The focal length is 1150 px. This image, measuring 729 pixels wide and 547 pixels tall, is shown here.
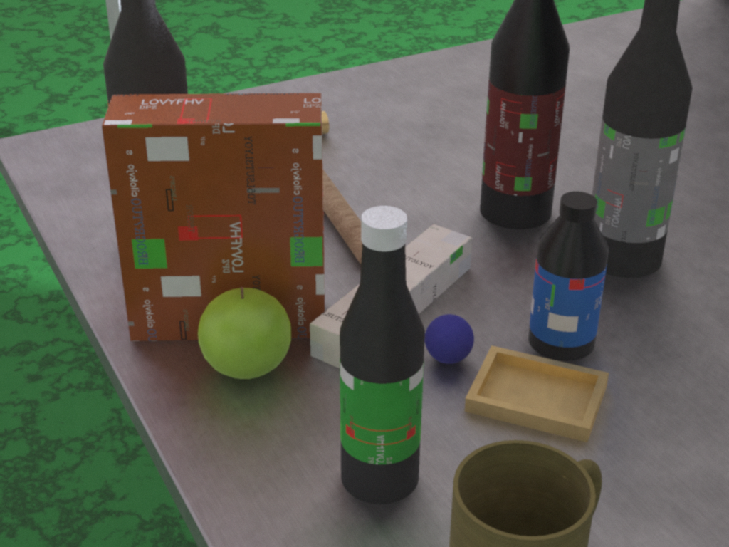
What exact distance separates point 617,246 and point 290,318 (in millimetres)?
324

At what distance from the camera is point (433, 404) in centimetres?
95.7

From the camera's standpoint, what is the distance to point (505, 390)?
969 mm

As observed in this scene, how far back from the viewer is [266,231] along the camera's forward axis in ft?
3.178

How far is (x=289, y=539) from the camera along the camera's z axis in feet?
2.729

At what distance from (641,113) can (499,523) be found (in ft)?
1.359

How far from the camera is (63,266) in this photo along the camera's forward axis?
1130 mm

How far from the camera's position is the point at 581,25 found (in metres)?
1.661

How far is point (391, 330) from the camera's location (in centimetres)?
78.1

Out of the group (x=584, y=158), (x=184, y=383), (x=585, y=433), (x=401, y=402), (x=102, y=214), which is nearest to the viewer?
(x=401, y=402)

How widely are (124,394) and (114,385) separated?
37mm

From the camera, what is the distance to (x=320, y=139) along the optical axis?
0.923 metres

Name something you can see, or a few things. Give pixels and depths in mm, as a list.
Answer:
- ball (449,338): 976 mm
- box (216,205): 954 mm

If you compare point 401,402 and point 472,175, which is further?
point 472,175

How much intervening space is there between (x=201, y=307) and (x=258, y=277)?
0.195 feet

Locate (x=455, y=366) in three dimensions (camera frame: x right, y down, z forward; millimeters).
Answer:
(79, 81, 1000)

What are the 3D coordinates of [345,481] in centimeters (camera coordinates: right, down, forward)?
(-1.4, 15.7, 87.0)

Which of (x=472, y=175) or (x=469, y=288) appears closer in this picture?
(x=469, y=288)
